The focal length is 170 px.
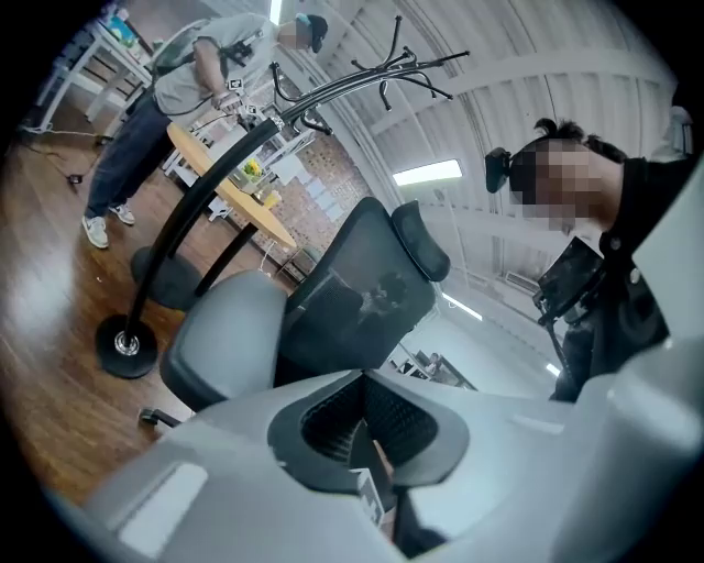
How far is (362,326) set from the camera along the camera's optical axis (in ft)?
1.688

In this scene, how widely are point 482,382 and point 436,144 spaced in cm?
429.1

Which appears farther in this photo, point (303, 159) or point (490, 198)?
point (303, 159)

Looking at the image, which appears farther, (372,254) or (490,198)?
(490,198)

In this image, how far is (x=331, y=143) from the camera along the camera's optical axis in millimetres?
2207

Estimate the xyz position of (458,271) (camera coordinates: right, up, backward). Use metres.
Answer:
(1.929, 0.257, -2.864)

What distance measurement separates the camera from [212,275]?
0.824 m

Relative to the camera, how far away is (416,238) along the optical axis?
0.562 m

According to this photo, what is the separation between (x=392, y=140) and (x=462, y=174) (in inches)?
56.02

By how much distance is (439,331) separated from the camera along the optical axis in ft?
12.390

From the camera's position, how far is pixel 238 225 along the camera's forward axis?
212.6 cm

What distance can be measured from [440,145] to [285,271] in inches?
109.62

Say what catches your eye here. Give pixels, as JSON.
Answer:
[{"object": "person", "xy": [187, 100]}]

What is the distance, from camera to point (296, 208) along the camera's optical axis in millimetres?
2390

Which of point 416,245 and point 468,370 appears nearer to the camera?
point 416,245

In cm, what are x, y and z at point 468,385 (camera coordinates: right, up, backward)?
(233.6, -211.2, -278.1)

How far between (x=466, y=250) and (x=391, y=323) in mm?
2817

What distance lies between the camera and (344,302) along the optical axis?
1.548 ft
